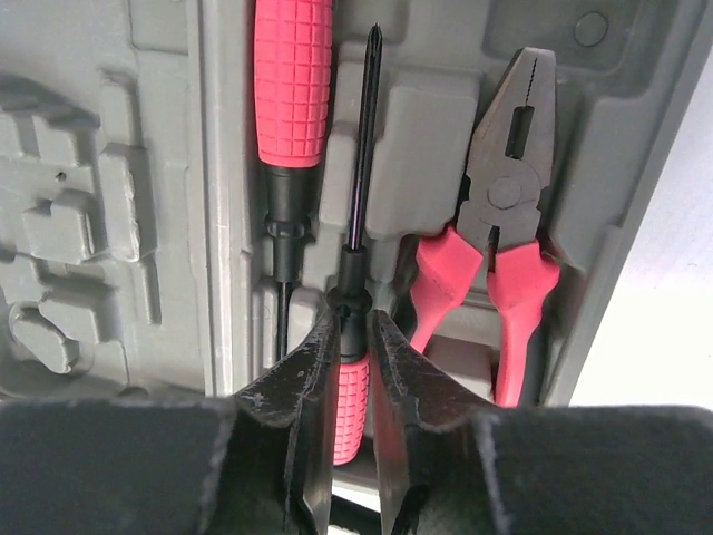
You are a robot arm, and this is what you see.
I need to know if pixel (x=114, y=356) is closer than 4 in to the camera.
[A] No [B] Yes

[A]

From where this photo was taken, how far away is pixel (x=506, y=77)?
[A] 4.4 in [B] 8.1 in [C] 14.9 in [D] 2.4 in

[A]

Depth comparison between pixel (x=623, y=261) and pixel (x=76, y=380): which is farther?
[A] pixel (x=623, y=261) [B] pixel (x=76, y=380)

[B]

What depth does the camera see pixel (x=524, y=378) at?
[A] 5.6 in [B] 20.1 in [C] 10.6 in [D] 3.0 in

[A]

